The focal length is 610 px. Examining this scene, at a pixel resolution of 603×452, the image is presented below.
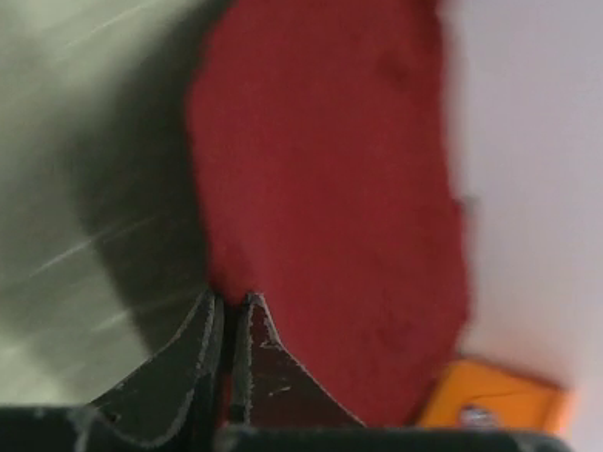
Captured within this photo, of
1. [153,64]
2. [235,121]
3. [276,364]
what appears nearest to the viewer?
[276,364]

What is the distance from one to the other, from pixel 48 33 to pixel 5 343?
0.115 m

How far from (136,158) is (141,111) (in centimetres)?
1.9

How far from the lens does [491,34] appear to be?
0.472 m

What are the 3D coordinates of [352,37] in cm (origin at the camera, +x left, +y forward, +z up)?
(-2.7, 33.3, 10.3)

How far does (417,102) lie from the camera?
411mm

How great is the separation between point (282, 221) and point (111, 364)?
0.109 meters

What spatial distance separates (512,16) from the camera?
0.451 m

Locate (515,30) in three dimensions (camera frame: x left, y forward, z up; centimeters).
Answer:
(-15.8, 45.8, 14.5)

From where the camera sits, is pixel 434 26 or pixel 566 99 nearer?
pixel 434 26

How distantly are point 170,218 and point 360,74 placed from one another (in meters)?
0.145

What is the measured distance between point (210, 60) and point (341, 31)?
0.103 m

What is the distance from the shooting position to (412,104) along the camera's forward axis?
40.7 cm

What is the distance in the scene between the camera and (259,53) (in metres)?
0.273

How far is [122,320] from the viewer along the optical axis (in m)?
0.271

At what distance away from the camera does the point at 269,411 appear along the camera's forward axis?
78 mm

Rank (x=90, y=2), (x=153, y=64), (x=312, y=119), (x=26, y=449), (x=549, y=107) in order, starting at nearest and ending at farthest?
(x=26, y=449) < (x=90, y=2) < (x=153, y=64) < (x=312, y=119) < (x=549, y=107)

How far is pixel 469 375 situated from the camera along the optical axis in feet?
2.678

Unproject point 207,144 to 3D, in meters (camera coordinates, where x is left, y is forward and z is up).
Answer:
(0.039, 0.245, 0.033)

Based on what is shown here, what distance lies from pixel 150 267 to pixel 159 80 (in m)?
0.085

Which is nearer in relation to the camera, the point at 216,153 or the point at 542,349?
the point at 216,153

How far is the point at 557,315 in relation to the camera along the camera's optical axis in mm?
693
